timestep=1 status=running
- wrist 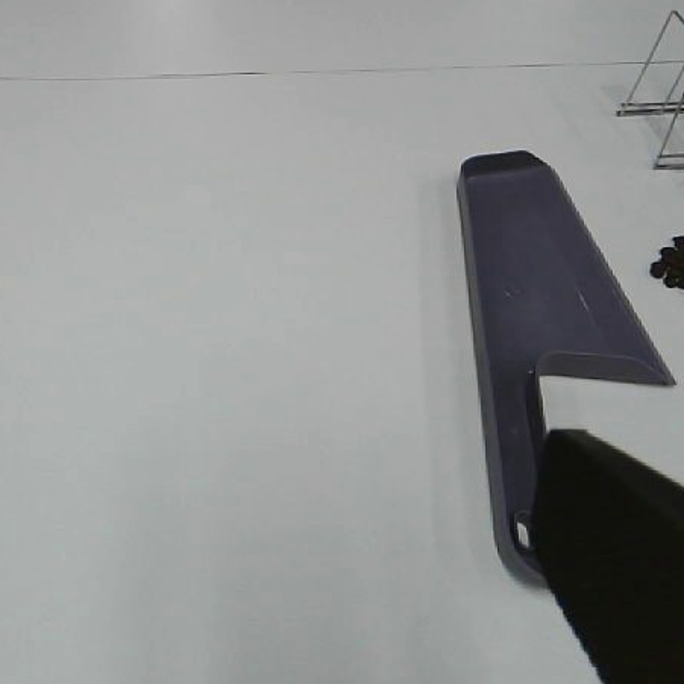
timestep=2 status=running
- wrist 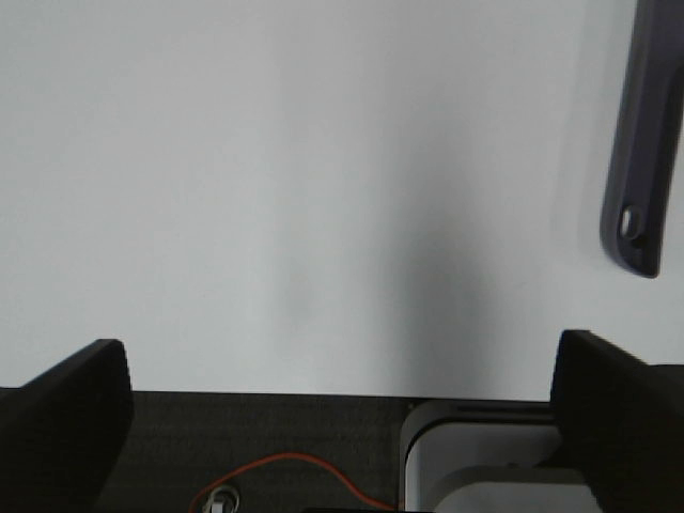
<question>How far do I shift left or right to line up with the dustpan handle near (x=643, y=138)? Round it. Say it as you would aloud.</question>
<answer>Right nineteen centimetres</answer>
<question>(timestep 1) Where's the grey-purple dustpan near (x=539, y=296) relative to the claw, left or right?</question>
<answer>Right</answer>
